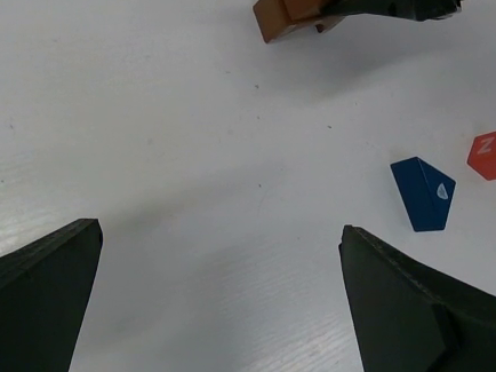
[request] Which way should the blue wedge slide to get closer to the centre of the photo, left or right?
[reply] left
[request] Suppose the blue wedge gets flicked horizontally so it leaves the picture as soon as possible. Does it go left or right?
[reply] right
